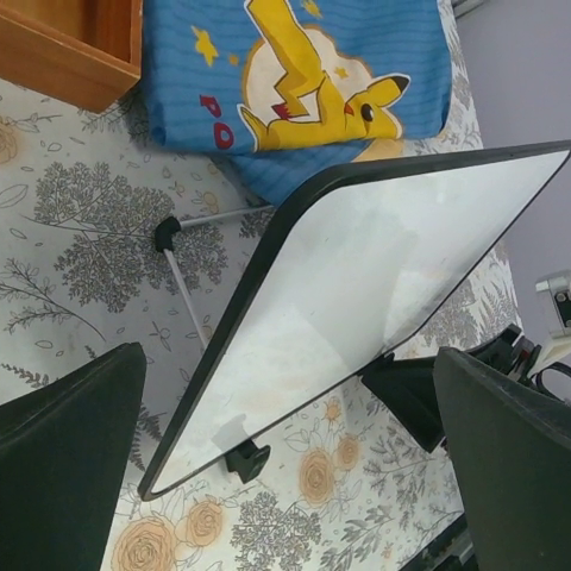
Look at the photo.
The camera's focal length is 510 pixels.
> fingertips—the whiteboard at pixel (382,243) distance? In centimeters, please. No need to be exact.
9 centimetres
